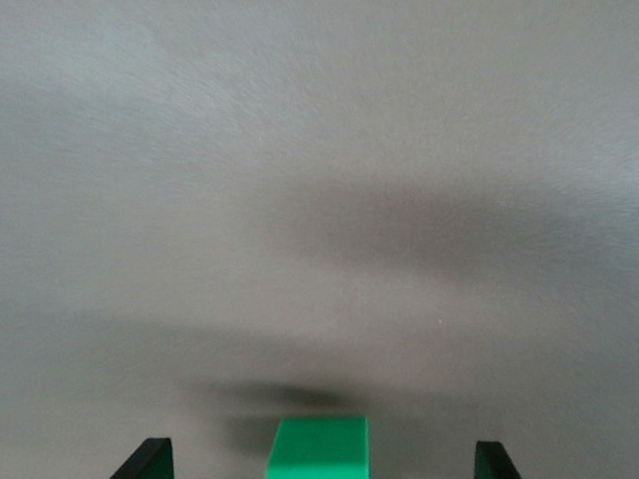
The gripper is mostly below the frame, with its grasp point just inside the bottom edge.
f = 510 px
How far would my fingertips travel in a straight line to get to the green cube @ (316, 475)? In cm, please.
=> 1.8 cm
